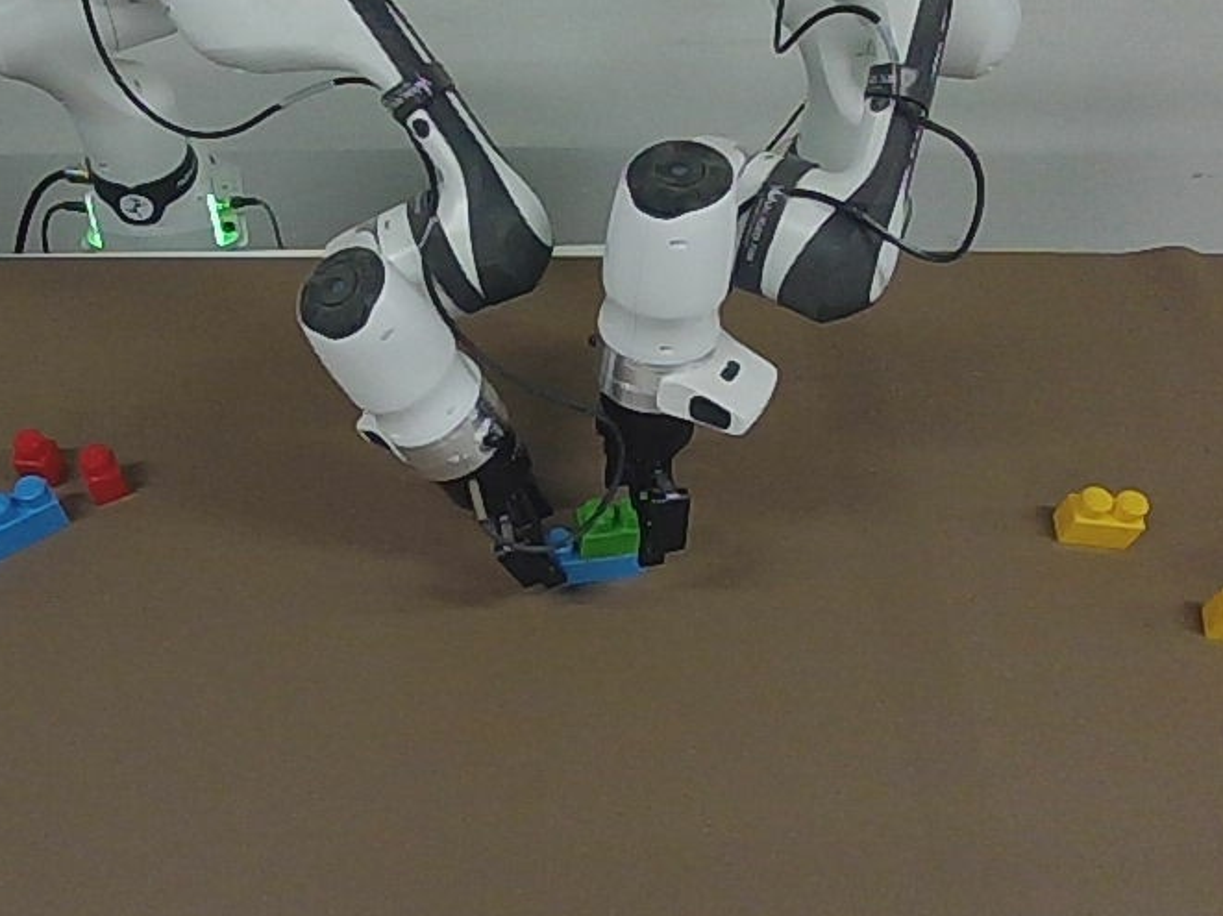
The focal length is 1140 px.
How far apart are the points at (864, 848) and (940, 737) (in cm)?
11.8
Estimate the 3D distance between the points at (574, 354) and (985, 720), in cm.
51.5
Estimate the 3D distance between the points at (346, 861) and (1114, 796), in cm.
60.5
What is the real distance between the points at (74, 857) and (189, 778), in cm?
9.9
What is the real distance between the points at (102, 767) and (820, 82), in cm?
99.2
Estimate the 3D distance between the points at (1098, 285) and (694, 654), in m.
0.651
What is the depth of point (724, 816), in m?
0.887
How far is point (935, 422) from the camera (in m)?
1.106
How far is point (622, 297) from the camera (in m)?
0.769
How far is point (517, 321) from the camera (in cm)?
119.1
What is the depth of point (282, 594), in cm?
99.3
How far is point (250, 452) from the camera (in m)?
1.081
